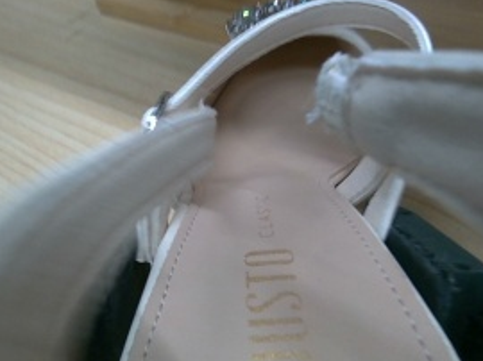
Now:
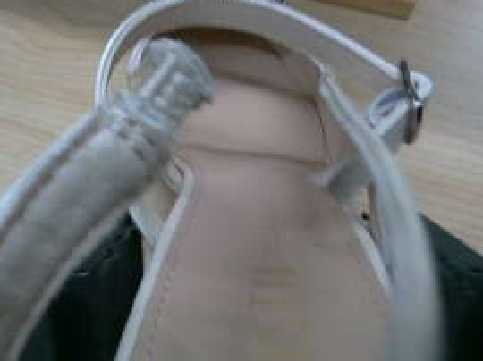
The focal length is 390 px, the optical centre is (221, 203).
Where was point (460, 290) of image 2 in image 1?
on the gripper
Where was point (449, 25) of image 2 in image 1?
out of view
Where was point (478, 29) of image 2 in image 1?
out of view
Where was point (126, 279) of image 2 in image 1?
on the gripper
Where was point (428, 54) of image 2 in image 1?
out of view
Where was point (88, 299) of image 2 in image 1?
on the gripper
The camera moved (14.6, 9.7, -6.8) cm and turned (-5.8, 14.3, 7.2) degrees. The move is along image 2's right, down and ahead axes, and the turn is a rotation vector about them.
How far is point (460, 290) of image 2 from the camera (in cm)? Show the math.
Same point in image 1: it moves with the camera, so can't triangulate
Estimated depth ≈ 6.8 cm
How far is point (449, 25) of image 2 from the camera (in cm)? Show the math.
Same point in image 1: out of view, so can't triangulate
Estimated depth ≈ 21.5 cm
